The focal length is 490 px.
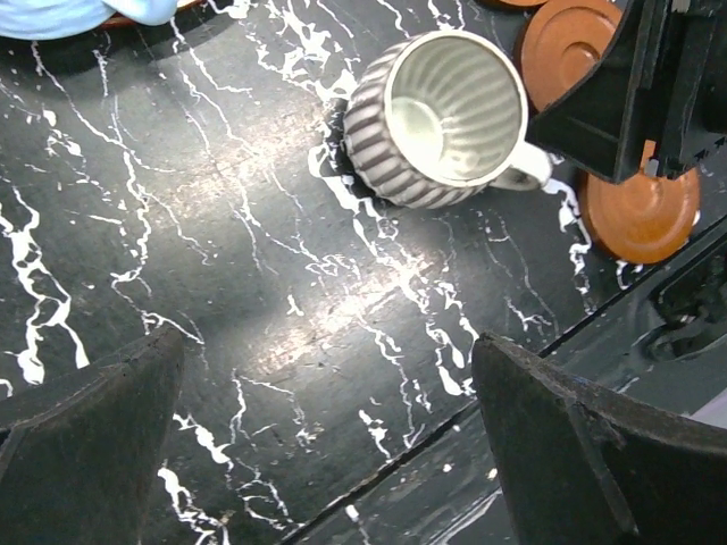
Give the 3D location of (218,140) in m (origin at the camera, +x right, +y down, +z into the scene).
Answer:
(-0.092, -0.084, 0.306)

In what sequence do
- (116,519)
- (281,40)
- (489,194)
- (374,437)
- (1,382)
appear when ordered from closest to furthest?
(116,519), (1,382), (281,40), (374,437), (489,194)

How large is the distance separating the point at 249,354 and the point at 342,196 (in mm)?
121

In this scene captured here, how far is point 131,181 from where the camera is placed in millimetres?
290

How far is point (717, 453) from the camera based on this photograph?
0.058 meters

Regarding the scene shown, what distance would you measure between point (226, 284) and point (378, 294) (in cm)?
10.3

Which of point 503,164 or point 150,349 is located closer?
point 150,349

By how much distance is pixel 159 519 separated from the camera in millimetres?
300

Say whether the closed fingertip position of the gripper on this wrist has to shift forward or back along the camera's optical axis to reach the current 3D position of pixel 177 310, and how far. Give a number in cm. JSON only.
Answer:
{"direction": "forward", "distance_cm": 15.2}

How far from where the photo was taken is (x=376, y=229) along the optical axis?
34.0cm

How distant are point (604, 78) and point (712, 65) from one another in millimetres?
46

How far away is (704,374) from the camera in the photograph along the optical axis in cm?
43.7

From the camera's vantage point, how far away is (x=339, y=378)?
1.099 feet

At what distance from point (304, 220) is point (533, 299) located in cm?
18.5

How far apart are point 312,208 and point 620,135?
181mm

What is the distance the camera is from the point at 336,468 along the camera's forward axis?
0.336 meters

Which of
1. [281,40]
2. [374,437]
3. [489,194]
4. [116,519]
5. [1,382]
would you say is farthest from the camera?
[489,194]

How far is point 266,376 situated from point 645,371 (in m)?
0.315

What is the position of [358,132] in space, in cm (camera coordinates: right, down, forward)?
(-0.3, -8.1, 28.6)

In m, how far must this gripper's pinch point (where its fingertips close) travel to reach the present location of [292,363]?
0.184

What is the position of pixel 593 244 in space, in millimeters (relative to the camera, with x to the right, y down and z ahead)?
(181, -22, 397)

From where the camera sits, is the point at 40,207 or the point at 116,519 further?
the point at 40,207

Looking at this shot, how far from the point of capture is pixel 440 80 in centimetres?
30.8

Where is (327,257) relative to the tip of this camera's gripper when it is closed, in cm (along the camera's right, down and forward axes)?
(-1.3, -2.9, 18.1)

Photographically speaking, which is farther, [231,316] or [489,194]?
[489,194]

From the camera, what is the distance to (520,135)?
285 mm

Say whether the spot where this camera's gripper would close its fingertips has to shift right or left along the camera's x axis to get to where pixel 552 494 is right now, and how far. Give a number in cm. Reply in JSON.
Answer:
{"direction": "right", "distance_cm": 4.8}
